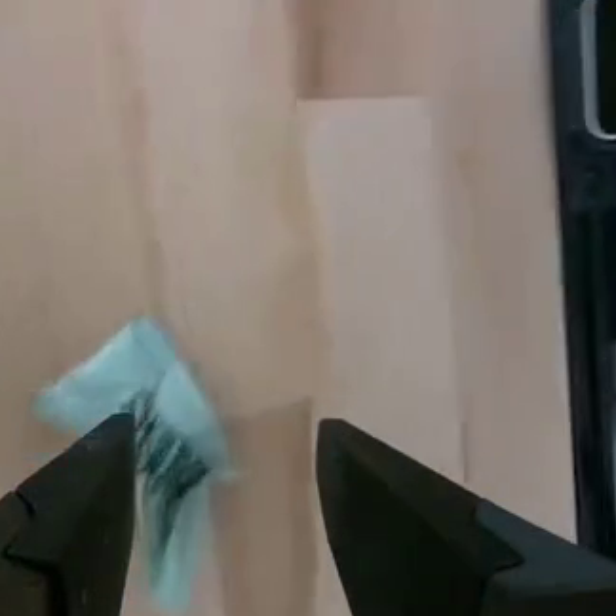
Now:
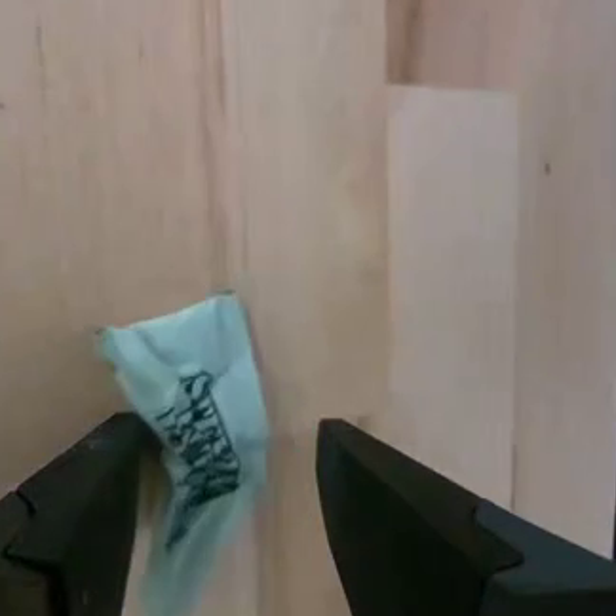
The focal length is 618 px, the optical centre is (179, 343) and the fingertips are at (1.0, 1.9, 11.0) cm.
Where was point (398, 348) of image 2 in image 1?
[335, 347]
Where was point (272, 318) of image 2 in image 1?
[211, 330]
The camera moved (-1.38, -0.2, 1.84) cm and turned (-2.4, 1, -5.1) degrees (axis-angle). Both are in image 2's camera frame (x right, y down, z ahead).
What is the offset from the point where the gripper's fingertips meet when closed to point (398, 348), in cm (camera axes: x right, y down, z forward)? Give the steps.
Match in image 1: (335, 347)
Lens distortion: small
Without the rotation = (335, 347) rotated by (2.4, -1, 5.1) degrees = (324, 334)
Disparity in x = 324 - 398 = -74 px
Pixels from centre = 324 - 179 = 145 px
Depth = (focal length · move right - pixels from centre · move ahead) / disparity = (618 · (-1.38) - 145 · 1.84) / (-74) = (-852.84 - 266.8) / (-74) = -1119.64 / (-74) = 15.1 cm
Right of the camera = (x - centre x) · depth / focal length = (398 - 179) · 15.1 / 618 = 5.4 cm
Down from the camera = (y - centre y) · depth / focal length = (348 - 343) · 15.1 / 618 = 0.1 cm
From the fingertips = (right, down, depth) - fingertips = (5.4, 0.1, 15.1) - (1.0, 1.9, 11.0) = (4.4, -1.8, 4.1) cm
Between the fingers? no
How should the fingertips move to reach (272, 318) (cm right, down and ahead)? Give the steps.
Match in image 1: (211, 330)
Lens distortion: small
Without the rotation = (211, 330) rotated by (2.4, -1, 5.1) degrees = (202, 307)
Disparity in x = 202 - 272 = -70 px
Pixels from centre = 202 - 179 = 23 px
Depth = (focal length · move right - pixels from centre · move ahead) / disparity = (618 · (-1.38) - 23 · 1.84) / (-70) = (-852.84 - 42.32) / (-70) = -895.16 / (-70) = 12.8 cm
Right of the camera = (x - centre x) · depth / focal length = (272 - 179) · 12.8 / 618 = 1.9 cm
Down from the camera = (y - centre y) · depth / focal length = (318 - 343) · 12.8 / 618 = -0.5 cm
From the fingertips = (right, down, depth) - fingertips = (1.9, -0.5, 12.8) - (1.0, 1.9, 11.0) = (0.9, -2.4, 1.8) cm
Between the fingers? no
